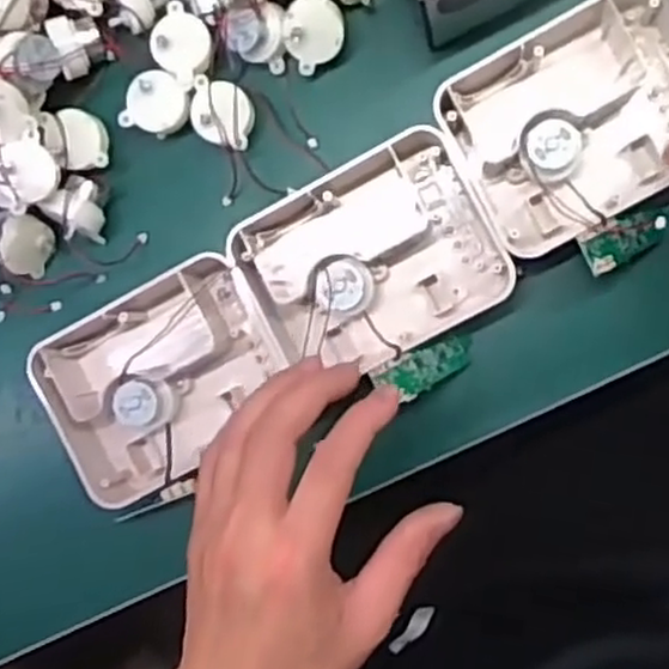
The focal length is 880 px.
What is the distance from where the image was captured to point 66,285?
504 mm

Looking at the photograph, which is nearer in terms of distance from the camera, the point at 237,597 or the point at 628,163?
the point at 237,597

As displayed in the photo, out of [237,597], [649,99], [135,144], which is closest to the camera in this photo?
[237,597]

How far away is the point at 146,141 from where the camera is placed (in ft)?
1.638

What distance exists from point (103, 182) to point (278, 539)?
0.249 metres

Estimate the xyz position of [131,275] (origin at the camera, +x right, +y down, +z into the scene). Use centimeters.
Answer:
(-11.8, -3.4, 51.8)

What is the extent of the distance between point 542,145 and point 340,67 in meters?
0.125

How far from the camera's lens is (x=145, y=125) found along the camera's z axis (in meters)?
0.487

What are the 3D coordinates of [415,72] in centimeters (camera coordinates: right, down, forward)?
(4.4, -14.2, 47.7)

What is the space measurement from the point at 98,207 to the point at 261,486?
0.217 m

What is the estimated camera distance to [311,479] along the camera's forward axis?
0.357 m

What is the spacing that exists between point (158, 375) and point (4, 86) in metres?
0.166

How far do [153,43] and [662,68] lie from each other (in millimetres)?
268

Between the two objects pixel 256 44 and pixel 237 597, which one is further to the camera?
pixel 256 44

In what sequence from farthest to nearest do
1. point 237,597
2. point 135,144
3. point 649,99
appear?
1. point 135,144
2. point 649,99
3. point 237,597

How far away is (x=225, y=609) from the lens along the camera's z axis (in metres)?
0.359

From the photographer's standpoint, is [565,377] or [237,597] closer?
[237,597]

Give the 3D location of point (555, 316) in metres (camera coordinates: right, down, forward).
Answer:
(0.122, -0.010, 0.480)

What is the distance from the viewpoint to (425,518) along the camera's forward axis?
1.237ft

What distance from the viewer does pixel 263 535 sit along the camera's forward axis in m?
0.353

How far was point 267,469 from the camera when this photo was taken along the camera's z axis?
36.3 centimetres

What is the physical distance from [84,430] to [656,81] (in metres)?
0.360

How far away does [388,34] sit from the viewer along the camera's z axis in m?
0.485
